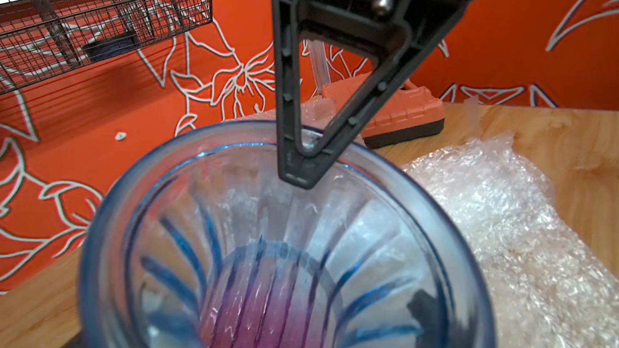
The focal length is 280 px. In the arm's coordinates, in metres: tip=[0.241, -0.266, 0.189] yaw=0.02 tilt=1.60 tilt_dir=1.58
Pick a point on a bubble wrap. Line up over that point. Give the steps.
Bubble wrap: pixel (584, 342)
Spot straight below the gripper: below the image
Error right in the image ≈ 0.180 m
Error up in the image ≈ 0.059 m
Image right, in the arm's axes = (cos(yaw), sin(yaw)) = (cos(0.02), sin(0.02)) = (1.000, 0.020)
Image up, in the arm's axes = (-sin(yaw), cos(yaw)) = (-0.020, 1.000)
Move = error right × image right + error up × image up = 0.180 × (1.000, 0.020) + 0.059 × (-0.020, 1.000) = (0.179, 0.063) m
New position = tip + move = (0.241, -0.266) + (0.179, 0.063) = (0.420, -0.203) m
Distance to move = √(0.179² + 0.063²) = 0.190 m
Lined up to begin with (within 0.02 m)? 0.190 ≥ 0.02, so no
